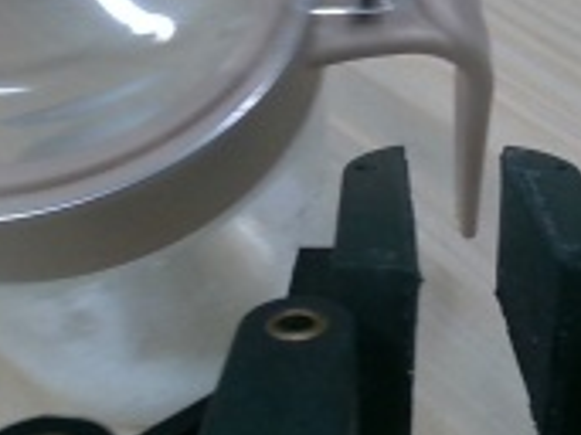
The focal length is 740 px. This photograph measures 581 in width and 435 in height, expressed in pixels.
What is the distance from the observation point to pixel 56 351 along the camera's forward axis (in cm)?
17.6

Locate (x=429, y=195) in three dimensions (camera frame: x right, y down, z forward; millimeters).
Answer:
(36, -6, 188)

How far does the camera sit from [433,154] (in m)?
0.194

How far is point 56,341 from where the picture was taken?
6.97 inches

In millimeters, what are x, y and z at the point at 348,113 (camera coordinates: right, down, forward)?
(16, -29, 203)

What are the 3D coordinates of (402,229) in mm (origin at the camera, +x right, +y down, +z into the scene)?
(13, 1, 84)

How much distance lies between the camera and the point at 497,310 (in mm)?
171

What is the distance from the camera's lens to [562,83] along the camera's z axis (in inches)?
7.97

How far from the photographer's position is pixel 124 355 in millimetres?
174

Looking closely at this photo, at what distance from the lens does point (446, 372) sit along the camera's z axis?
166 mm

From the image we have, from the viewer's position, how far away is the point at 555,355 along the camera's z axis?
0.232ft

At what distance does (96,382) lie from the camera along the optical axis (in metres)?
0.172
